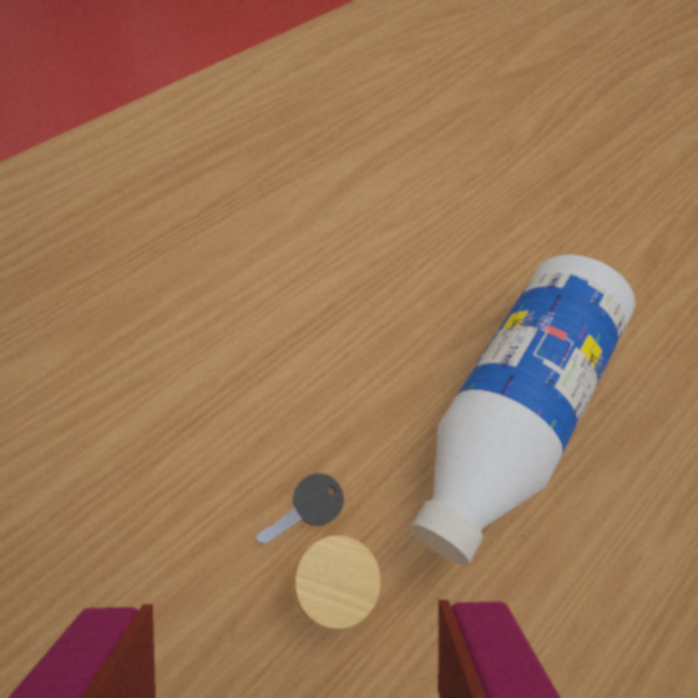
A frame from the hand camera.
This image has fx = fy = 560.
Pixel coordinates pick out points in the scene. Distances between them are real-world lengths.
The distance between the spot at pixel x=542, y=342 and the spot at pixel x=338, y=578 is 5.8 inches.
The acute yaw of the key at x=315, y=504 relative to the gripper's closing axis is 52°.
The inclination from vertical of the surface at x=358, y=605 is 90°.
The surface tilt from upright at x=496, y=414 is 63°.
